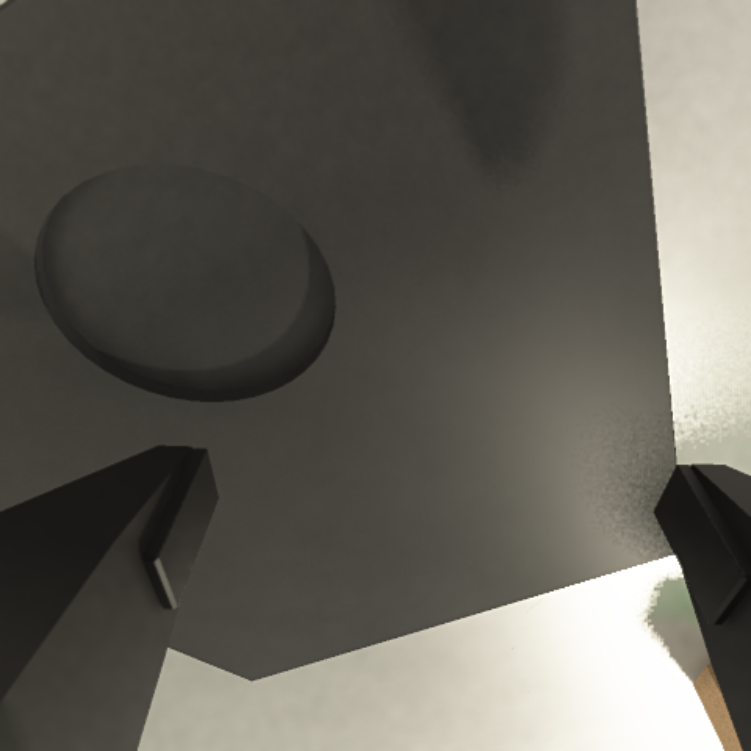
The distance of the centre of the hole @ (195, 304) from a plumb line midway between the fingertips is 4.9 centimetres.
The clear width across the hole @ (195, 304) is 4.8 centimetres.
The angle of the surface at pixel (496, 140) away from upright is 90 degrees.
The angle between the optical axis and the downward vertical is 43 degrees.
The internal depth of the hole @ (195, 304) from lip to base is 0.3 centimetres.
